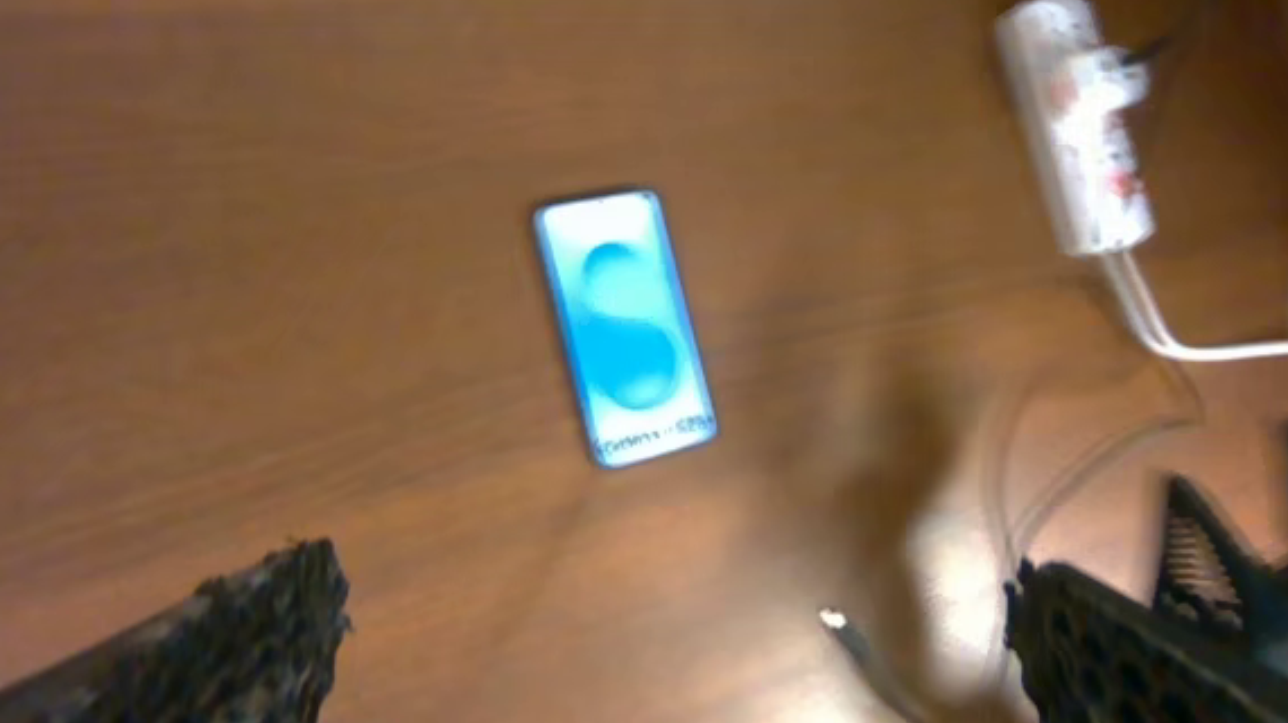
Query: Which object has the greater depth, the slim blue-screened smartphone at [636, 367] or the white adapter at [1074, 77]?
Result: white adapter
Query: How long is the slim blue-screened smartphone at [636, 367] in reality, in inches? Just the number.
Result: 6.4
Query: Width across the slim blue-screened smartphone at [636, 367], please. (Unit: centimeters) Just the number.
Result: 7.9
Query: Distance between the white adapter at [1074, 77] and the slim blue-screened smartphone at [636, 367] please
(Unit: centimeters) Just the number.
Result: 42.1
